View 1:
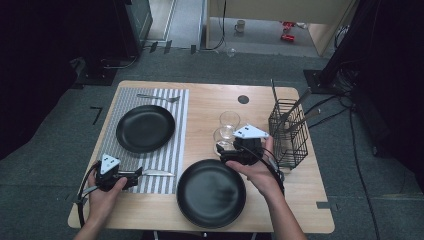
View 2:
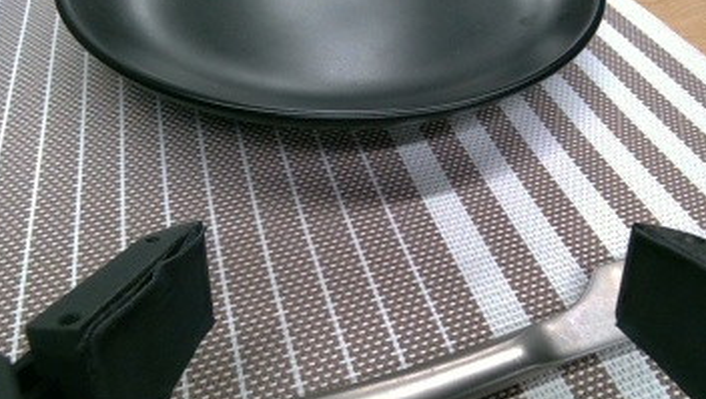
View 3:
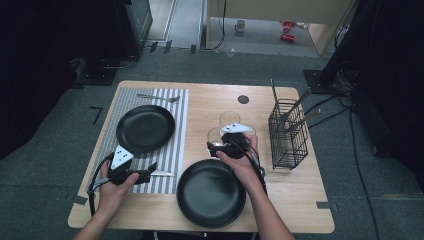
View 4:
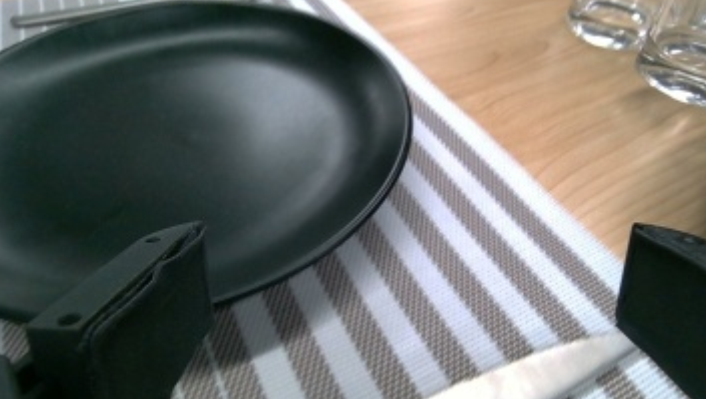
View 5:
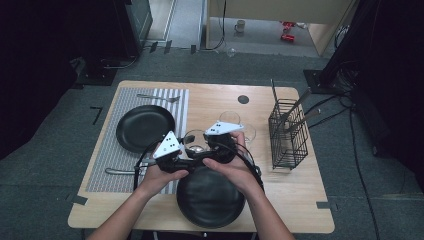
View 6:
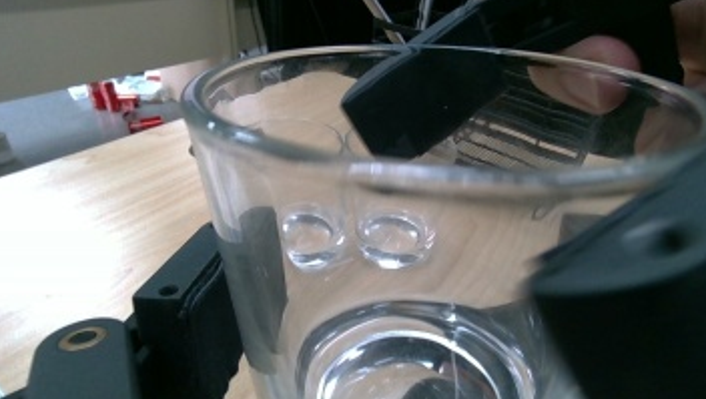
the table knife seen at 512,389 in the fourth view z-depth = 14.1 centimetres
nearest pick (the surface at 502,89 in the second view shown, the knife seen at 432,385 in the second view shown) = the knife seen at 432,385 in the second view shown
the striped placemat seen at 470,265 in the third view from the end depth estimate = 17.7 centimetres
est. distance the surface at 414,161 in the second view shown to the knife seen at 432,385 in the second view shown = 7.4 centimetres
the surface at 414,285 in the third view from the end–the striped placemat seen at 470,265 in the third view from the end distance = 2.6 centimetres
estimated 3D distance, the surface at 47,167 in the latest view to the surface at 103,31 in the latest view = 130.2 centimetres
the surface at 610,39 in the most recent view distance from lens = 10.7 centimetres
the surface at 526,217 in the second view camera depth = 13.2 centimetres
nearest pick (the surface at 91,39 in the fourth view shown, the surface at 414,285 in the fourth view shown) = the surface at 414,285 in the fourth view shown
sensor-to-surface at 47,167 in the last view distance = 39.6 centimetres
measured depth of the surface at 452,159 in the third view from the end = 22.0 centimetres
